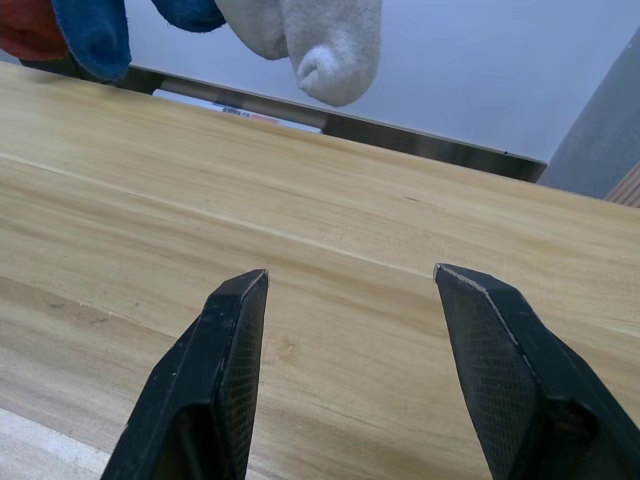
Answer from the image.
### Can you tell if the surface at <421, 173> is more than 600 millimetres away from the camera?
no

### Which is closer to the camera if you compare the surface at <493, 416> and the surface at <595, 282>?
the surface at <493, 416>

### From where this photo was taken, how far away is the surface at <142, 149>? Don't use digits.
two hundred seventy-five millimetres

### For this image, is the surface at <584, 314> less than 110 millimetres away from the camera?
no

### Distance from the surface at <594, 285> to the surface at <142, 149>? Don't use digits.
three hundred millimetres

### What's the distance to the surface at <266, 213> from the camera position? Don't use digits.
two hundred forty millimetres

### depth from camera for the surface at <594, 285>
Don't use digits.
two hundred twenty-three millimetres

